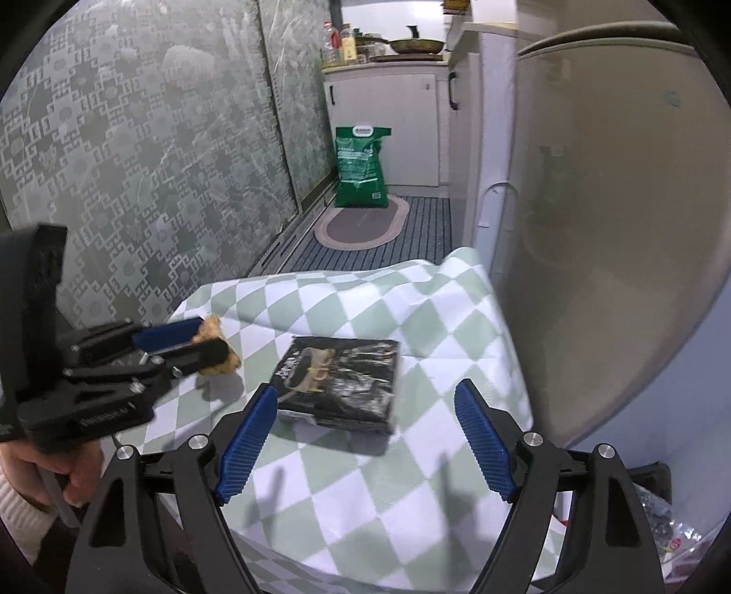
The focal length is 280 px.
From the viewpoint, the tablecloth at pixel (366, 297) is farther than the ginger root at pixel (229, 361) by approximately 4.8 cm.
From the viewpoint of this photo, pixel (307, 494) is 12.0 cm away.
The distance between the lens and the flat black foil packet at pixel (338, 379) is 14.8 cm.
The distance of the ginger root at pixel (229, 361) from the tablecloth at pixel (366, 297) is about 11.0 cm.
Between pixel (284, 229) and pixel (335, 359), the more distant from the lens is pixel (284, 229).
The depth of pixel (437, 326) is 19.1 cm.
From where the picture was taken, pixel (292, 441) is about 14.7 cm away.
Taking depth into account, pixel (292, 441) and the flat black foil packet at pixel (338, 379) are 4.8 cm apart.
